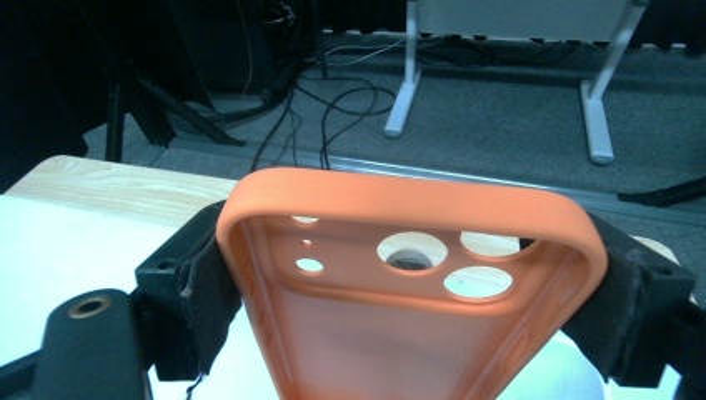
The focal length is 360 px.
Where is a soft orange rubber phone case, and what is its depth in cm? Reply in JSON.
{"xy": [373, 329], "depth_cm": 10.1}
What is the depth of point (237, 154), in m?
1.45
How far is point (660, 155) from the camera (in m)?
1.26
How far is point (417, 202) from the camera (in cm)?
6.6
